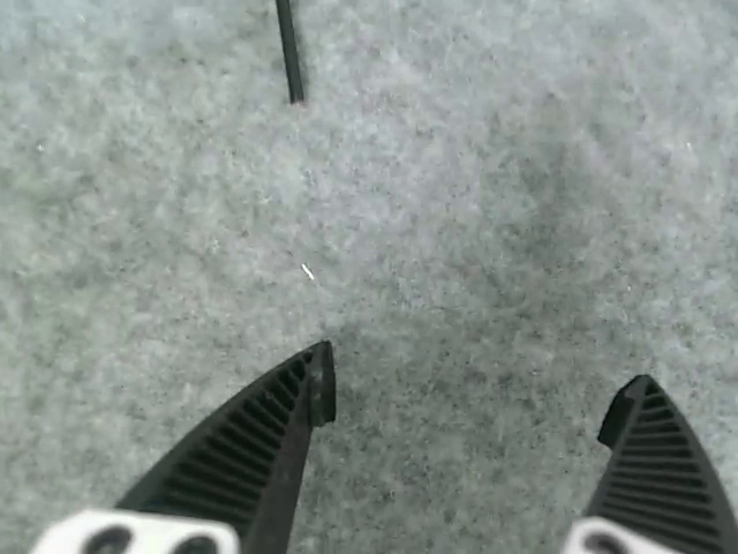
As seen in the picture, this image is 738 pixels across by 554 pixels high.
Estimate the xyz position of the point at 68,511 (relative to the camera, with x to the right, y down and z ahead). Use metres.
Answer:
(-0.071, 0.054, 0.119)

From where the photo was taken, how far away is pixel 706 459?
91 mm

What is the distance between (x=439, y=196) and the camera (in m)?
0.142

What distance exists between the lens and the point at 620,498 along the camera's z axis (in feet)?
0.276

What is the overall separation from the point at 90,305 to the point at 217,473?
0.198 feet

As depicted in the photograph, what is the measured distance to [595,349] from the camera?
15.1 cm

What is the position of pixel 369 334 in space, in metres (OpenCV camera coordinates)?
(-0.003, 0.015, 0.136)

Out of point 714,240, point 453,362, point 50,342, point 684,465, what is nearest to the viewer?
point 684,465

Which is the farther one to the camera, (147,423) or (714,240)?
(714,240)

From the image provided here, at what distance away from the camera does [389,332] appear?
137mm

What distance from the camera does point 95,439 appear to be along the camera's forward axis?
121 millimetres

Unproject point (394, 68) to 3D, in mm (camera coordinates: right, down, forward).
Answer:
(4, -56, 140)

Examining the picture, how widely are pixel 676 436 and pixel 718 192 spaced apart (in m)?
0.100

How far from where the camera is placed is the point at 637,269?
15.5cm

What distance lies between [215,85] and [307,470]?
0.099 meters

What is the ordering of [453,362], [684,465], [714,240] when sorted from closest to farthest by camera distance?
[684,465] → [453,362] → [714,240]

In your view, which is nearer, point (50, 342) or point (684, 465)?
point (684, 465)

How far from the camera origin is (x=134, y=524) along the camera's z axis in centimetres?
7.1

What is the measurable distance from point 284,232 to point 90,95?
0.180 feet

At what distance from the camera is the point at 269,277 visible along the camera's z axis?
0.429 feet

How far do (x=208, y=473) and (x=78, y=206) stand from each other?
0.243ft

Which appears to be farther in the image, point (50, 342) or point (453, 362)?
point (453, 362)
